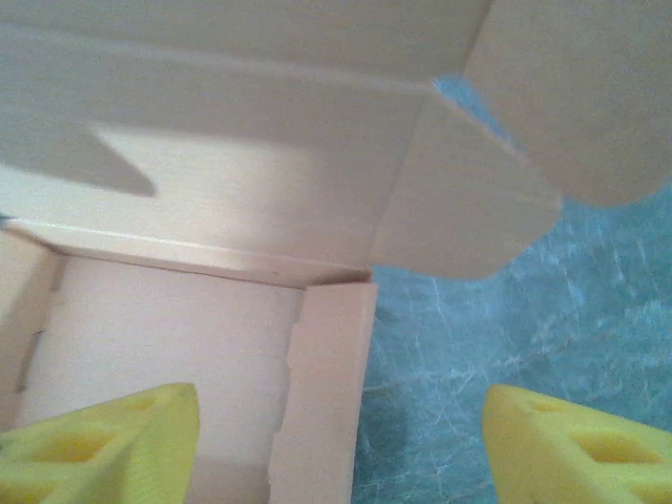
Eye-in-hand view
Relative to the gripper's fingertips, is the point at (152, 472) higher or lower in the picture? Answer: Lower
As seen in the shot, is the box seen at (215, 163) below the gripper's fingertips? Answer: No
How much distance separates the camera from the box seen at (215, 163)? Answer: Approximately 94 millimeters
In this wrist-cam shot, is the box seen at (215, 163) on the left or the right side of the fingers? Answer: Left
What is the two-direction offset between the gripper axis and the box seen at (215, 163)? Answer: 29 millimeters left, 49 millimeters up
